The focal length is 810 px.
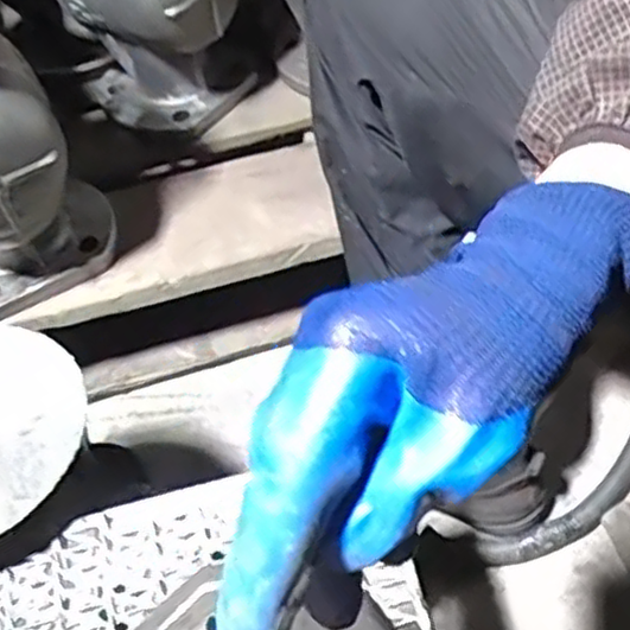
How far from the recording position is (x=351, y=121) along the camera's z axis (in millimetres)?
471

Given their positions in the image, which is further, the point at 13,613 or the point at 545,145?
the point at 13,613

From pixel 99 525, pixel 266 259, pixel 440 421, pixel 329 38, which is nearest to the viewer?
pixel 440 421

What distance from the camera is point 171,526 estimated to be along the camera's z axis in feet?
1.631

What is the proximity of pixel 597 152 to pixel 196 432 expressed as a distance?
1.846 ft

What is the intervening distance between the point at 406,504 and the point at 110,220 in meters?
0.592

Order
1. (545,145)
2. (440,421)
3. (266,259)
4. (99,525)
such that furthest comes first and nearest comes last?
(266,259) → (99,525) → (545,145) → (440,421)

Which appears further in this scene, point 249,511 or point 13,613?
point 13,613

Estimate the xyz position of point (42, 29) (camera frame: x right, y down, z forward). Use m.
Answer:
(-0.283, -0.299, 0.901)

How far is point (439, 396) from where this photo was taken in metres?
0.236

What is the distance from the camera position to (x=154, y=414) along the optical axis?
0.797 meters

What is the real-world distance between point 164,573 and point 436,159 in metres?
0.286

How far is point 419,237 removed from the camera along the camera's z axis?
1.665 ft

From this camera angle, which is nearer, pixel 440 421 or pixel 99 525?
pixel 440 421

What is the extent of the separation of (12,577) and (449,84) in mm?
374

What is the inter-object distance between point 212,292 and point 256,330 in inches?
3.07

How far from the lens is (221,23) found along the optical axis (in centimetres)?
77.7

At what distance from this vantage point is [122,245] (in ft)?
2.459

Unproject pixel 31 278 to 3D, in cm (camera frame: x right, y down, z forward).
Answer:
(-23.7, -3.0, 71.8)

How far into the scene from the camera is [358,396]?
23.5cm

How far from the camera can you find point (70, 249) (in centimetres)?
74.0

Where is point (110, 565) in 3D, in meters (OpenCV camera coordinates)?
(-0.119, 0.147, 0.487)

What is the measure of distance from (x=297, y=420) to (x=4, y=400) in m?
0.334
